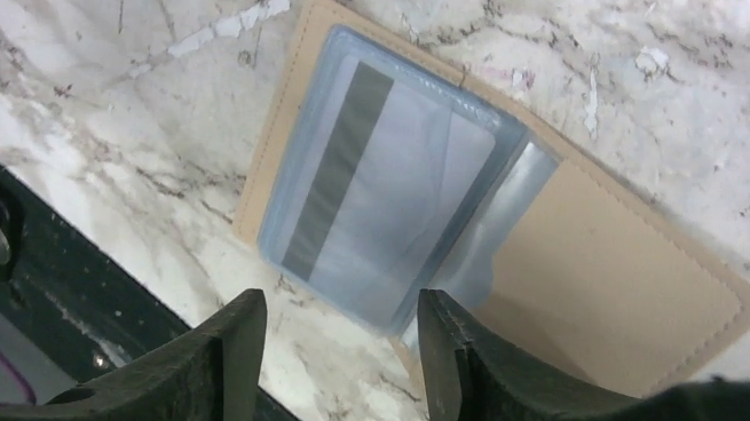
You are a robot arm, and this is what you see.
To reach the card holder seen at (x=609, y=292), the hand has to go right.
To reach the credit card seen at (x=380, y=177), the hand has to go right.
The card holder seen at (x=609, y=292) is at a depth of 14.2 cm.
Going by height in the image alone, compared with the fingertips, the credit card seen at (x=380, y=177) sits higher.
